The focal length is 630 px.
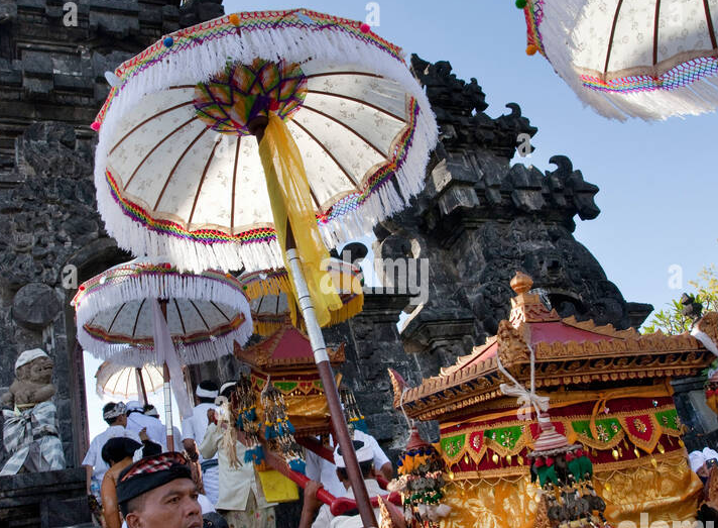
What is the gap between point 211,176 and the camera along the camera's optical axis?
506cm

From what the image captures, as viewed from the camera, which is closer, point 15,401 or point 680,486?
point 680,486

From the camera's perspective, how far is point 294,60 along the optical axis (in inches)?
163

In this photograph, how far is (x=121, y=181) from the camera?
4.73m

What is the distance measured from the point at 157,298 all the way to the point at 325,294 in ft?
9.86

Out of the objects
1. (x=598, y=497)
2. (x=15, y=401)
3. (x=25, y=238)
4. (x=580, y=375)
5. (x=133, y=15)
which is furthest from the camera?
(x=133, y=15)

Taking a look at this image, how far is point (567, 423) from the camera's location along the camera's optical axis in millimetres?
3172

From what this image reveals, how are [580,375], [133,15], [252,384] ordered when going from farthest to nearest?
[133,15] → [252,384] → [580,375]

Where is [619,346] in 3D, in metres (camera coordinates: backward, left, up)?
(-3.21, -1.35, -0.43)

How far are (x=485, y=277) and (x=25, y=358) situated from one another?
757cm

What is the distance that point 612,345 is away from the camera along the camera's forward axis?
3.20 meters

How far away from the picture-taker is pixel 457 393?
3.59 m

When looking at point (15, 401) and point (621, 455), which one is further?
point (15, 401)

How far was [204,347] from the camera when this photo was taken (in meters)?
7.50

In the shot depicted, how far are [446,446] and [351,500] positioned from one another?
1316mm

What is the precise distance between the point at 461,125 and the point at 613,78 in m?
9.71

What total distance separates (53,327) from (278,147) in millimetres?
5176

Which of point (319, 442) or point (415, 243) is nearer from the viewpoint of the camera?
point (319, 442)

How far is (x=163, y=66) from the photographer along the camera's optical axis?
3789 mm

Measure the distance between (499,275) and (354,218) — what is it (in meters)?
7.13

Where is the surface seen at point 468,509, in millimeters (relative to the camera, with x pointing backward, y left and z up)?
(-3620, -653, -1460)

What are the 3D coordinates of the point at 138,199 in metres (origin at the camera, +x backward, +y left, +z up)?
(-4.87, 1.65, 0.47)

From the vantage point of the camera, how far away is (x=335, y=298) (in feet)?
13.8
